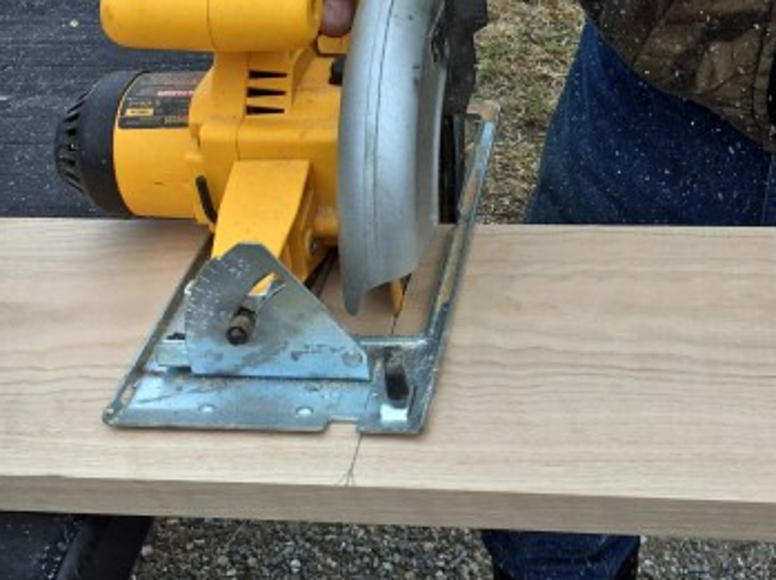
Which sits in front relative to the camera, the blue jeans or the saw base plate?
The saw base plate
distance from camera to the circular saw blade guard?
85.3 centimeters
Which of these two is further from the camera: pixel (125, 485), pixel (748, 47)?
Pixel (748, 47)
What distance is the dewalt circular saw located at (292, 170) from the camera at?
93.8 centimeters
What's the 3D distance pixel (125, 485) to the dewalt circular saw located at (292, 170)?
18.7 centimeters
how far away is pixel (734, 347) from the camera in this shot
91.9 centimeters
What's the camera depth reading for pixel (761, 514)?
83.3 centimeters
